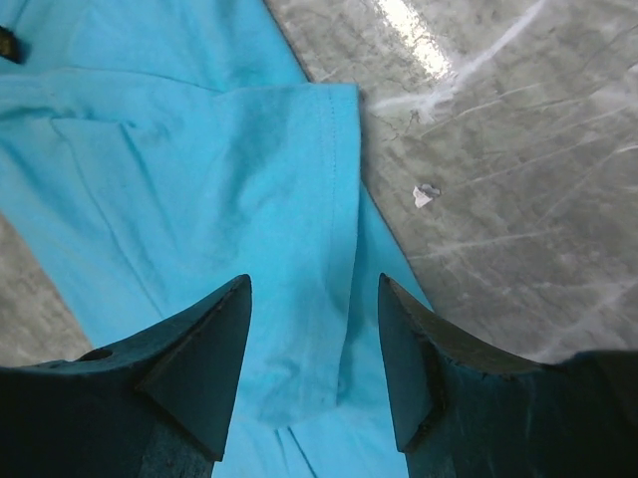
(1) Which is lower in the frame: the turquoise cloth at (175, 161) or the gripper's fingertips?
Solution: the gripper's fingertips
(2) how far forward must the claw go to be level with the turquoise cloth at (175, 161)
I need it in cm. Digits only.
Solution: 7.9
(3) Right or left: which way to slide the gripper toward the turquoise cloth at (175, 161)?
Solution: left
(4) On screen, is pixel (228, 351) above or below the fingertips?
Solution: below
